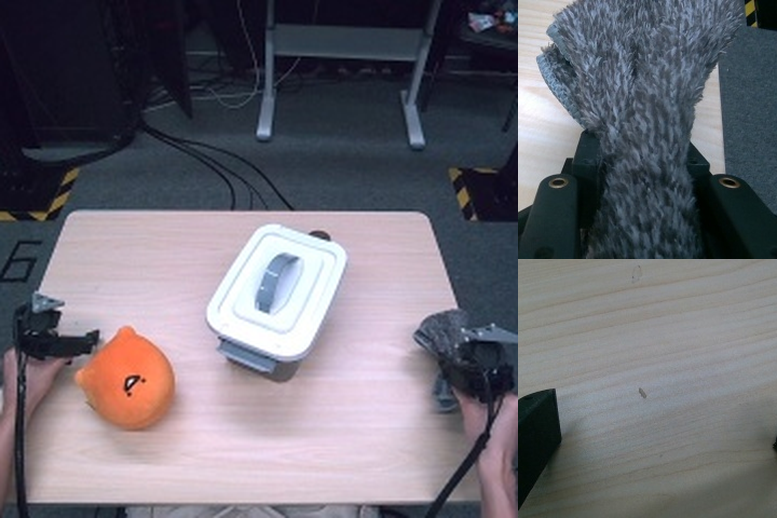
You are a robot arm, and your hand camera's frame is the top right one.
Please verify whether the lens is less than 900 millimetres from the point at (745, 71).
A: No
B: Yes
Answer: A
Is the point at (719, 127) further away from the camera than the point at (638, 71)?
A: Yes
B: No
Answer: A
how far is the grey shaggy cloth at (640, 97) from the point at (745, 71) in real life
A: 1956 millimetres
B: 1132 millimetres
Answer: B
